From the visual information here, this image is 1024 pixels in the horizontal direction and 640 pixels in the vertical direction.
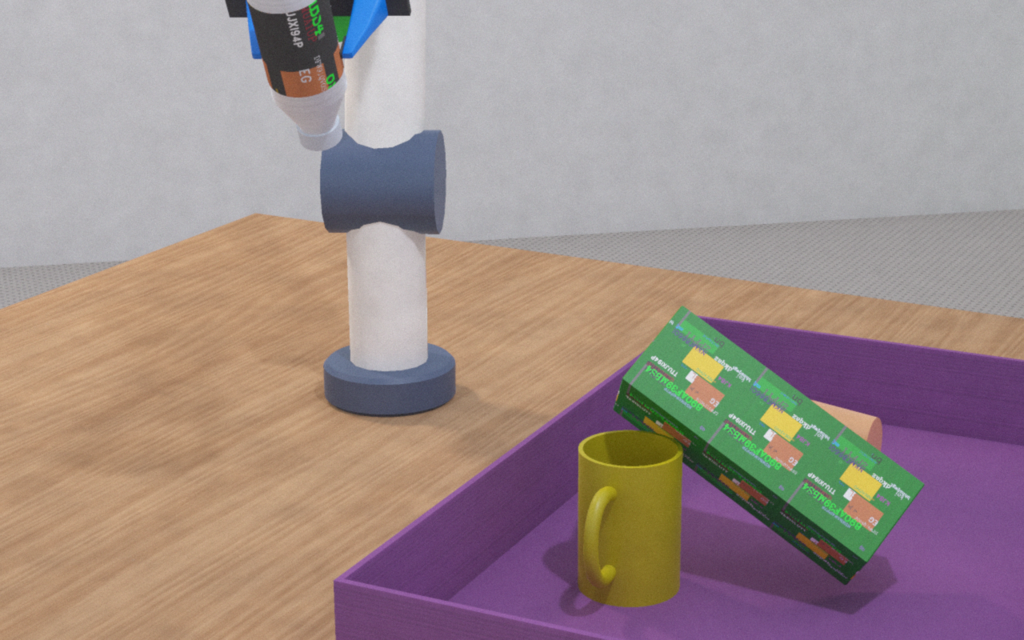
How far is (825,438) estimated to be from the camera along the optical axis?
1.29 metres

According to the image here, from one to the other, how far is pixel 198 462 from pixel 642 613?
444 mm

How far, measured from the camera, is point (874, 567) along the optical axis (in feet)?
4.47

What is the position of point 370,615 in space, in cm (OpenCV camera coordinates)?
(-8.6, 17.9, 117.5)

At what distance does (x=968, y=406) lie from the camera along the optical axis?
1.60 meters

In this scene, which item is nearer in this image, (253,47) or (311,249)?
(253,47)

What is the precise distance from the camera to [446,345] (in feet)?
6.09

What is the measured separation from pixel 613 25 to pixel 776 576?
11.751ft

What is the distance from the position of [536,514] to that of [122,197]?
3.44 metres

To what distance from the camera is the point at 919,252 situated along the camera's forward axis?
4774 millimetres

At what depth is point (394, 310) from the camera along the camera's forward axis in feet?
5.45

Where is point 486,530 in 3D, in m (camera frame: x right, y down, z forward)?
(-0.018, 0.147, 1.357)

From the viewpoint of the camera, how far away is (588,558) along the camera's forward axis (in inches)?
49.67

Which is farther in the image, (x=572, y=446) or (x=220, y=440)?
(x=220, y=440)

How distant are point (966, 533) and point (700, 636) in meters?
0.27

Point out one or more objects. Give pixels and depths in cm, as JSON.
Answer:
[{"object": "bottle", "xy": [302, 66], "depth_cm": 125.7}, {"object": "mug", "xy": [630, 518], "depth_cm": 128.5}]

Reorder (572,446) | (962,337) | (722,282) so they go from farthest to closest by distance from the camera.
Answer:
(722,282) → (962,337) → (572,446)

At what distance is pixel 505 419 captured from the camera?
1660 mm
